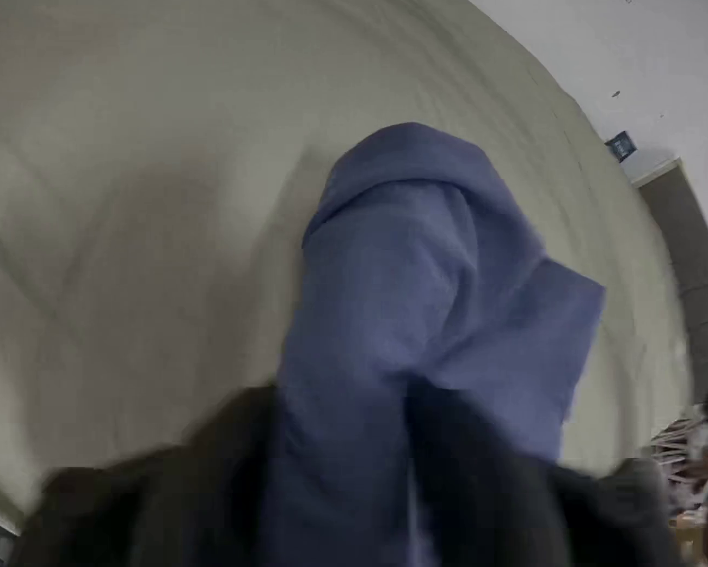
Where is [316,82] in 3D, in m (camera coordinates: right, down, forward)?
(-0.026, -0.133, 0.176)

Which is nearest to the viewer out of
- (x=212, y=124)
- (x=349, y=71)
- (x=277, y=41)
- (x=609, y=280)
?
(x=212, y=124)

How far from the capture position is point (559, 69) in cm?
77.6

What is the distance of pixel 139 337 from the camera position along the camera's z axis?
12.3cm

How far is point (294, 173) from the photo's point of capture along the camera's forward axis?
0.165 m

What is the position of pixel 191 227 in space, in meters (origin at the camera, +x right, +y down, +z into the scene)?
(-0.082, -0.027, 0.140)

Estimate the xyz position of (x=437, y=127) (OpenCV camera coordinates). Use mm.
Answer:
(71, -129, 229)

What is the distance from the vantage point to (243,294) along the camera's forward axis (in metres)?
0.148

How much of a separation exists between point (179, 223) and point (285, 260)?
0.059m

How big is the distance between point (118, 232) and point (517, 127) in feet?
1.407

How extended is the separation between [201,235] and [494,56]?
576 mm

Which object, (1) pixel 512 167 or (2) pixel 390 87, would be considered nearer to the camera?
(2) pixel 390 87

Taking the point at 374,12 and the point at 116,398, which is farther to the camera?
the point at 374,12

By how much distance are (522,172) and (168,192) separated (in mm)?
331

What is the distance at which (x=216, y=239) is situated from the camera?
0.145 m

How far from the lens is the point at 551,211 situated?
30.6 cm

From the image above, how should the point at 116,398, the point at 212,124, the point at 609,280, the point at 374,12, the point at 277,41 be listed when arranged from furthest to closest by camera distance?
the point at 609,280 > the point at 374,12 > the point at 277,41 > the point at 212,124 > the point at 116,398

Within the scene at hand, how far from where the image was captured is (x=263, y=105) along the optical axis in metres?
0.159

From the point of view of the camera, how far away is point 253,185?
0.155 m

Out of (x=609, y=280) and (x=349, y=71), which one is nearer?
(x=349, y=71)

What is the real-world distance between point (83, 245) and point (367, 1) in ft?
1.155

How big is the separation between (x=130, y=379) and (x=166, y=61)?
0.185m

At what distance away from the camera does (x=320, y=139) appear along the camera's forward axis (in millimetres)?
172
